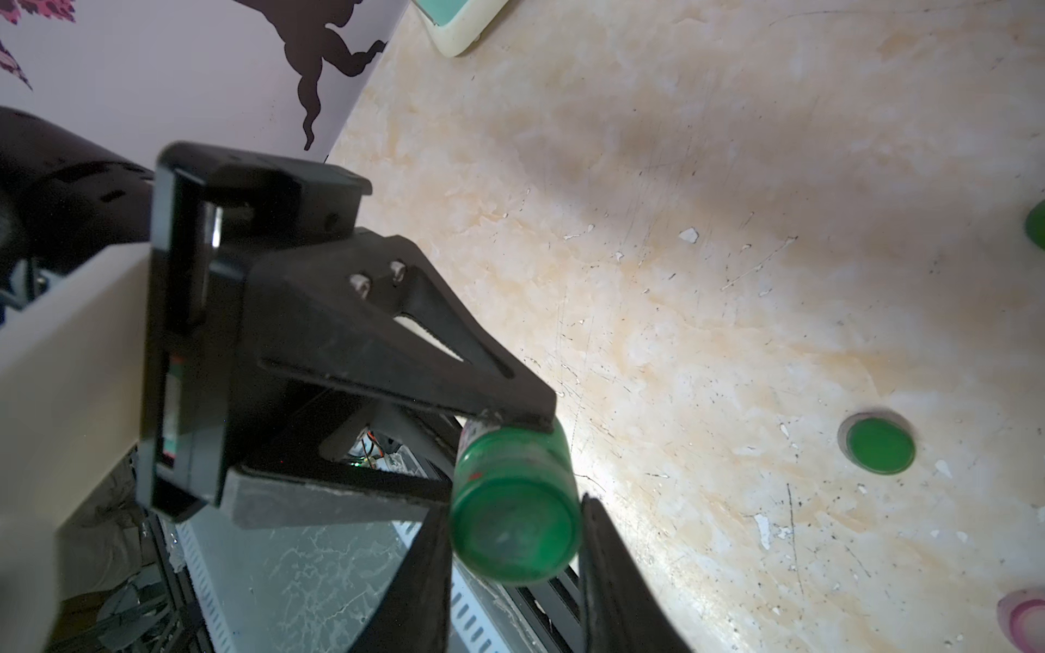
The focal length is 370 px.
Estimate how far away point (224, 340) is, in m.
0.08
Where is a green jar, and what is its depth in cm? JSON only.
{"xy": [513, 501], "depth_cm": 8.6}
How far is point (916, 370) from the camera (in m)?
0.23
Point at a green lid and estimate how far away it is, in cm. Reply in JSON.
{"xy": [879, 445], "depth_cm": 22.4}
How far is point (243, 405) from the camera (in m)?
0.09
